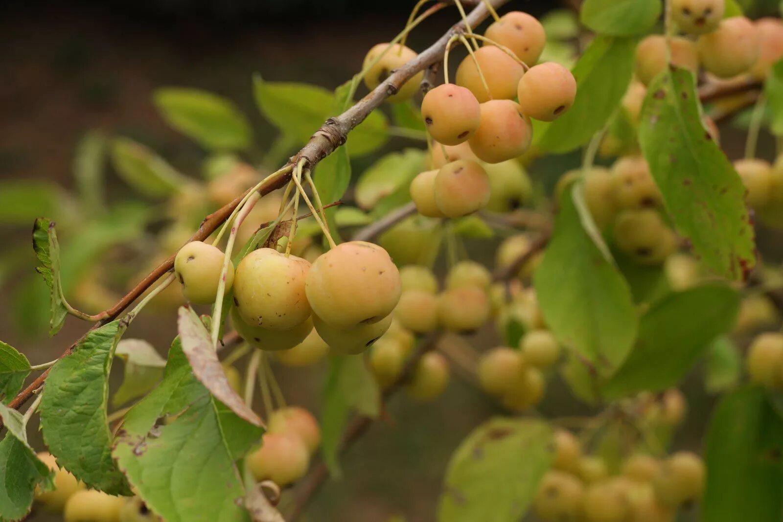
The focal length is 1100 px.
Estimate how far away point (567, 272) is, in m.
0.367
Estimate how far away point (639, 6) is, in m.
0.326
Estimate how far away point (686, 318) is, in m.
0.397
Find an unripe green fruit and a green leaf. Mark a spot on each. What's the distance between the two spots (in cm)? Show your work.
Unripe green fruit: pixel (353, 285), depth ~ 24.8 cm
Green leaf: pixel (695, 176), depth ~ 31.6 cm
Difference across the image ~ 10.0 cm
Depth difference = 31.6 - 24.8 = 6.8 cm
Distance = sqrt(difference across the image**2 + depth difference**2) = sqrt(10.0**2 + 6.8**2) = 12.1 cm
